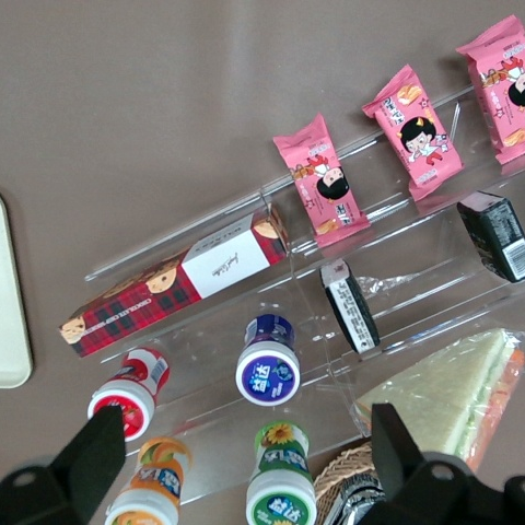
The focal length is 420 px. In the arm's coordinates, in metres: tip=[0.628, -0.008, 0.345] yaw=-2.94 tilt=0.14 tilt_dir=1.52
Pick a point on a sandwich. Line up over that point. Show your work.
Sandwich: pixel (448, 389)
Going straight down, the gripper lands at: (277, 252)
Offset right in the picture ≈ 0.135 m
Offset up in the picture ≈ -0.093 m
Picture right, in the arm's axes = (cos(yaw), sin(yaw)) = (cos(-2.94), sin(-2.94)) = (-0.980, -0.200)
Picture up, in the arm's axes = (-sin(yaw), cos(yaw)) = (0.200, -0.980)
Move = offset right × picture right + offset up × picture up = 0.135 × (-0.980, -0.200) + (-0.093) × (0.200, -0.980) = (-0.151, 0.064) m
New position = tip + move = (0.628, -0.008) + (-0.151, 0.064) = (0.477, 0.056) m
Distance to move = √((-0.151)² + 0.064²) = 0.164 m
Already lined up (within 0.02 m)? 0.164 ≥ 0.02, so no
